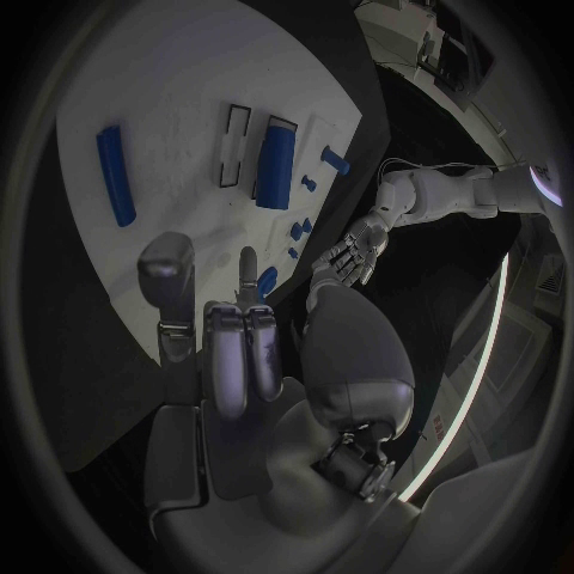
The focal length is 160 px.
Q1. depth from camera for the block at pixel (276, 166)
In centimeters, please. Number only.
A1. 12.5

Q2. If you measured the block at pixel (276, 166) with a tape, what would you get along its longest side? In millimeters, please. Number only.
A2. 69

